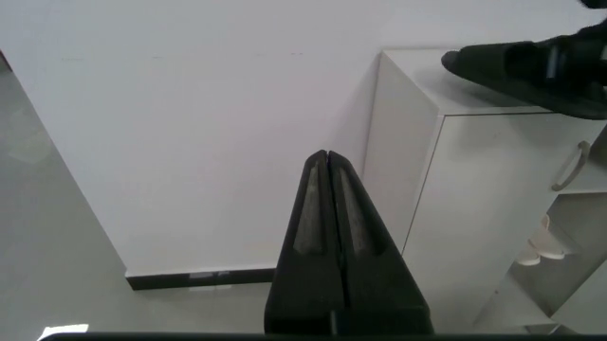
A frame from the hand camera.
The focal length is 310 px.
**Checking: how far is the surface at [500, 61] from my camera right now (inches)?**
About 12.7 in.

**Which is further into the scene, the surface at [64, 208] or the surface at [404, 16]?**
The surface at [64, 208].

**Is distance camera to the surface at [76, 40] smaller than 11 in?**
No.

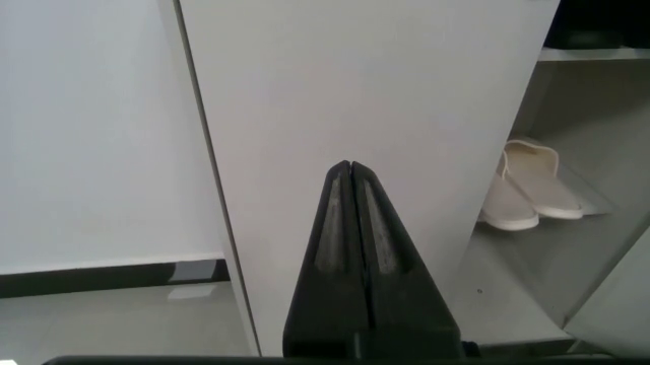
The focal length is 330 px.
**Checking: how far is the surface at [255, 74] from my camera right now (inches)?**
About 9.1 in.

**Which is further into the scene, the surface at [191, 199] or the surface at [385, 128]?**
The surface at [191, 199].

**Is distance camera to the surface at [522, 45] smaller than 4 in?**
No.

